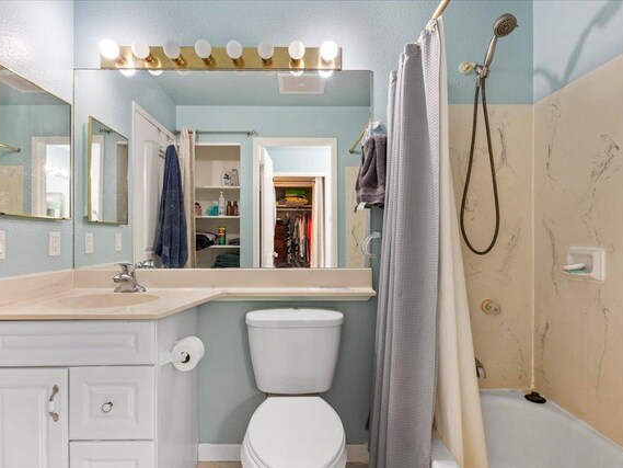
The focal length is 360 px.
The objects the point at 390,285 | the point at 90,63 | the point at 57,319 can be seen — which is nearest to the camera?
the point at 57,319

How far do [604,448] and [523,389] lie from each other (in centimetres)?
47

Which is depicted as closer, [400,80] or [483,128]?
[400,80]

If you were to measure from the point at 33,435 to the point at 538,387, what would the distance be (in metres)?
2.09

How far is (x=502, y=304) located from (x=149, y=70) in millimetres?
2073

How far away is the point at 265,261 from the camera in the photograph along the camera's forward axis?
178cm

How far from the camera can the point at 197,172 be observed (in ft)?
5.86

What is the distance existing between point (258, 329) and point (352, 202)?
2.46ft

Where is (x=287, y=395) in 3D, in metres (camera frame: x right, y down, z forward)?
(-0.11, 0.73, 1.64)

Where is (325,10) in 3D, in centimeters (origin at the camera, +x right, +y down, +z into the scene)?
(7, -110, 178)

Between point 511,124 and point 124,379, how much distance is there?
199 cm

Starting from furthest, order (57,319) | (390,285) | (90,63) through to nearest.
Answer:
(90,63) > (390,285) > (57,319)

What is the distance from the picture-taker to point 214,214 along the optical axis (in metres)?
1.78

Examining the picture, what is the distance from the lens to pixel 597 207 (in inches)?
54.5

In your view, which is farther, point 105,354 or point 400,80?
point 400,80

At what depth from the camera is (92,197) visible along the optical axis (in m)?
1.76

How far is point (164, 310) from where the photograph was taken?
4.09 feet

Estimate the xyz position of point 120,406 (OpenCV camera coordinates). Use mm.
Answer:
(-650, 586, 1206)

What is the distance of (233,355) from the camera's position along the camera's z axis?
179 centimetres

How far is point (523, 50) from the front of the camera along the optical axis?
1806 millimetres

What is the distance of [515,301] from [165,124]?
1928mm

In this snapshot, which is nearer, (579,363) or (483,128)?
(579,363)

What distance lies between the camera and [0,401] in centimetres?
119
